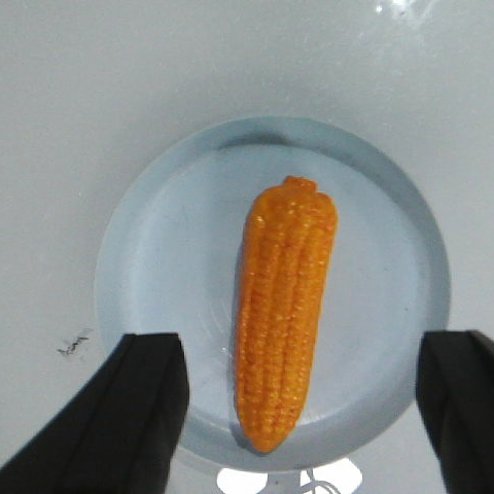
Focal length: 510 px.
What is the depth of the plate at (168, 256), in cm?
27.7
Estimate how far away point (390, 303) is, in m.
0.276
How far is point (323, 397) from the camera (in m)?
0.276
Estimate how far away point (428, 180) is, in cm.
27.7
